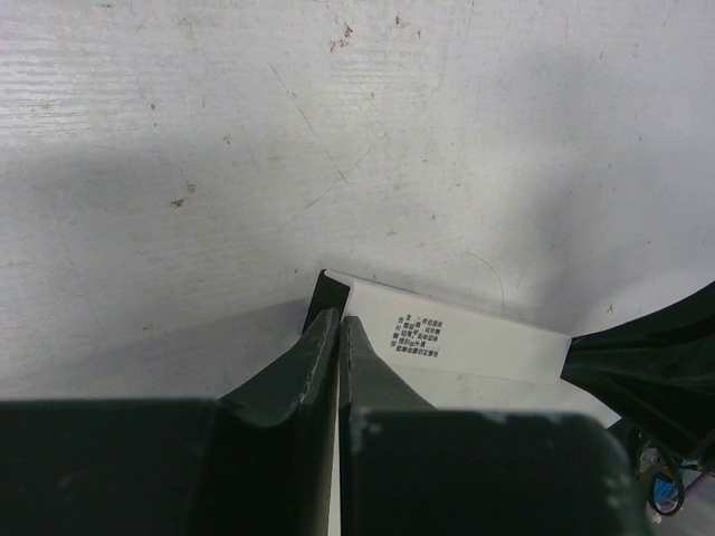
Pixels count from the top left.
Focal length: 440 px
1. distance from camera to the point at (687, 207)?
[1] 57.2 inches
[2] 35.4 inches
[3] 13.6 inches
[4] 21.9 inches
3
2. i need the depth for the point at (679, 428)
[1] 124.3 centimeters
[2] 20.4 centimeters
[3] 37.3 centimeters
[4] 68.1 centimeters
2
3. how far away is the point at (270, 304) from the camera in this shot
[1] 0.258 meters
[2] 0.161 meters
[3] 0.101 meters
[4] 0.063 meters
2
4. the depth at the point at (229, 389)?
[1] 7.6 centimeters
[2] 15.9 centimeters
2
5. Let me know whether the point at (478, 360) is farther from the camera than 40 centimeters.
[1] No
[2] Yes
1
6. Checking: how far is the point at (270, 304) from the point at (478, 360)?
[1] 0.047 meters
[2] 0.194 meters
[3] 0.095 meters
3
